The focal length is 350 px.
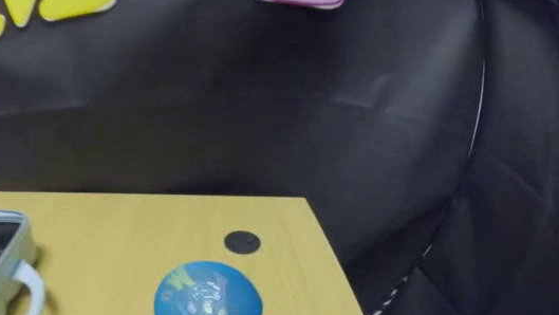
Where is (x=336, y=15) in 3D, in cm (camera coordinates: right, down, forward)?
(12.2, -31.3, 61.6)

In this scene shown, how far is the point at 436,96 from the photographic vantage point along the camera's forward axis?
0.717 meters

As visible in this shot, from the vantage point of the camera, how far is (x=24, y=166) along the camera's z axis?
0.596 m

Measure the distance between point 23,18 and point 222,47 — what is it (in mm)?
390

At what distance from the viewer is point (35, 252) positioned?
39.5 centimetres

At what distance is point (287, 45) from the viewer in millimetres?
623

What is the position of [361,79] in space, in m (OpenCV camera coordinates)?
(0.169, -0.180, 0.673)

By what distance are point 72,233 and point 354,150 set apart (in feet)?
1.898

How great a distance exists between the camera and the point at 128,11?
53.9cm

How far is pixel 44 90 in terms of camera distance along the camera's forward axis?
1.817 feet

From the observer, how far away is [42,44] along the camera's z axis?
0.519 meters

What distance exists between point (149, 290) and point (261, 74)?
46.0 centimetres

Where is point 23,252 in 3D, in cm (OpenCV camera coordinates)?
(-34.3, 13.1, 35.9)

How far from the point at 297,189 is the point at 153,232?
32.6 centimetres

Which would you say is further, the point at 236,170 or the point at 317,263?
the point at 236,170

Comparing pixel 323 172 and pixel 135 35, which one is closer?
pixel 135 35

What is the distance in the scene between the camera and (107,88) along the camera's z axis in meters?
0.584

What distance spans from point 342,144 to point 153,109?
0.381m

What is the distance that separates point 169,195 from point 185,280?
0.619 meters

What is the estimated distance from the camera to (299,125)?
687 mm
